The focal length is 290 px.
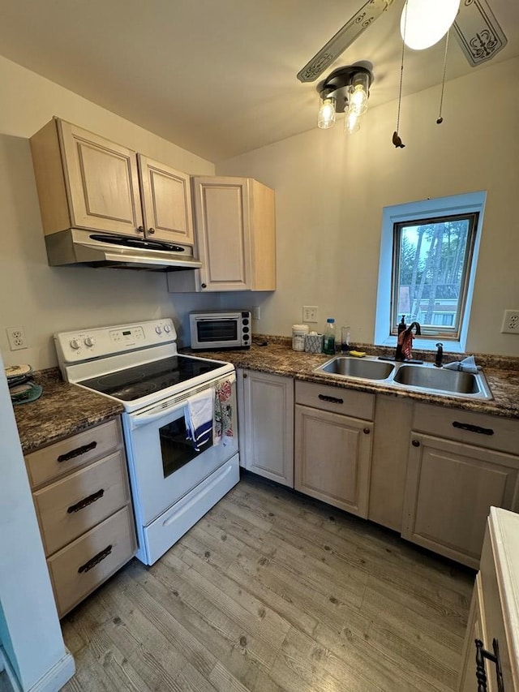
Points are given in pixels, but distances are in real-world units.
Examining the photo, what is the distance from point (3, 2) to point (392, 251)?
220 centimetres

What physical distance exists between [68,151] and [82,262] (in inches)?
19.5

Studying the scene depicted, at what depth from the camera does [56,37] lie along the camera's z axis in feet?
4.04

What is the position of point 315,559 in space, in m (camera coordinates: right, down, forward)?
(0.29, 1.12, 1.50)

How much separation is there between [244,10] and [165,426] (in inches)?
71.7

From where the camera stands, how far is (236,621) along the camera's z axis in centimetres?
123

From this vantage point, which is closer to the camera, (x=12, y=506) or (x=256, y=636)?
(x=12, y=506)

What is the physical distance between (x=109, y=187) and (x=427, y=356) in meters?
2.07

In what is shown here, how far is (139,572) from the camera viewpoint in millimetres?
1442

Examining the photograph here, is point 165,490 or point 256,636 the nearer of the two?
point 256,636

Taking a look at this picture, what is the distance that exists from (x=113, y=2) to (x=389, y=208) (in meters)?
1.65

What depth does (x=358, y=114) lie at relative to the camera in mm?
1435

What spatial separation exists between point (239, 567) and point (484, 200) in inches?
92.2

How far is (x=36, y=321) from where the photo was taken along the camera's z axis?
60.2 inches

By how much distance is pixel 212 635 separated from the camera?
118cm

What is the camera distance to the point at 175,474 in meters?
1.52

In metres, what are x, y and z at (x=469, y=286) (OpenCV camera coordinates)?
(1.31, -0.37, 1.79)

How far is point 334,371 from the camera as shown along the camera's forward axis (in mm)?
1943

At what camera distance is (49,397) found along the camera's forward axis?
137cm

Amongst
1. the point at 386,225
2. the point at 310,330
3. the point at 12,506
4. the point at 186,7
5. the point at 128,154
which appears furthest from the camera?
the point at 310,330

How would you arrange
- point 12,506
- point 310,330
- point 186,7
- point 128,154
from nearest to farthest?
1. point 12,506
2. point 186,7
3. point 128,154
4. point 310,330

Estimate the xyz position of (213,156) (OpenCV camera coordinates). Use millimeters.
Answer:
(-387, -1597, 2414)

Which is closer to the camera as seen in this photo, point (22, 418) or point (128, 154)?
point (22, 418)
